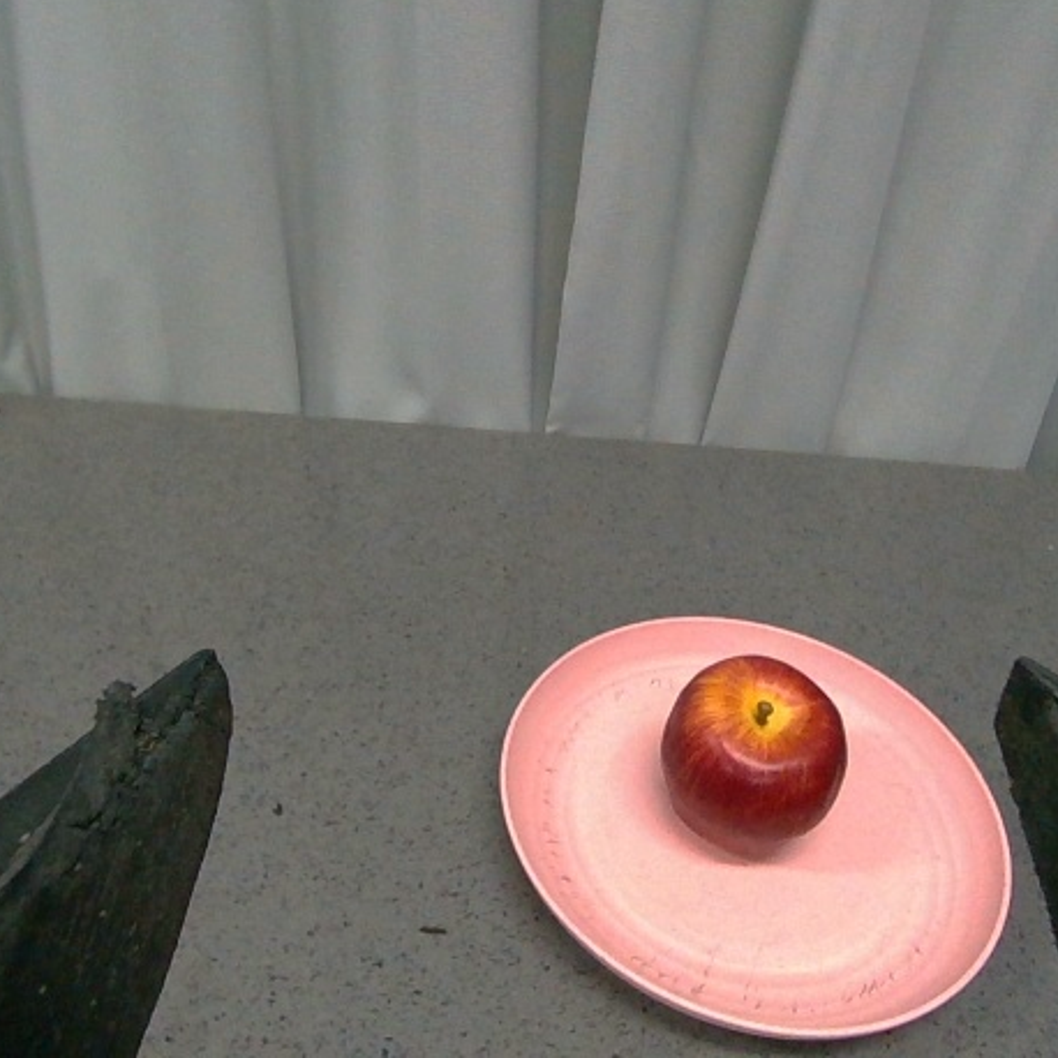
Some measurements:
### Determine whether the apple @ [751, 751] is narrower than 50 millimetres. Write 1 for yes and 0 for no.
0

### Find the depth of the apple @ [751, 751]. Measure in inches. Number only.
14.9

